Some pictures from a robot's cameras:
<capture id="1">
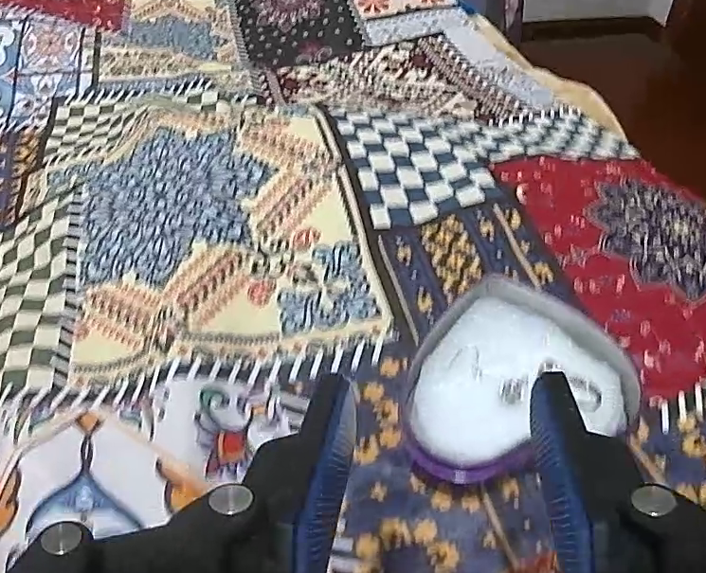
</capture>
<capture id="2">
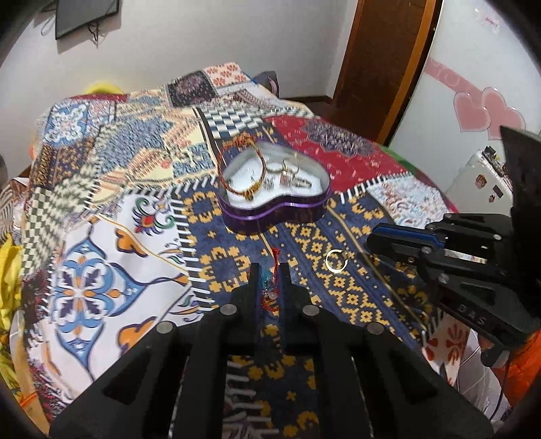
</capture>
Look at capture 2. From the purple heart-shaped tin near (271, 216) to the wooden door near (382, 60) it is 193 cm.
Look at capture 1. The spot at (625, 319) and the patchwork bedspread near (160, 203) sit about 27 cm from each other.
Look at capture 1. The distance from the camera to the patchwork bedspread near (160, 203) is 34 cm.
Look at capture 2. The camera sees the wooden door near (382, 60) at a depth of 119 cm.
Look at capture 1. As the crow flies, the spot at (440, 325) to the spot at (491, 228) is 10 cm.
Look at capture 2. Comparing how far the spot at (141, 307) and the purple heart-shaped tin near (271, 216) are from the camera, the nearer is the spot at (141, 307).
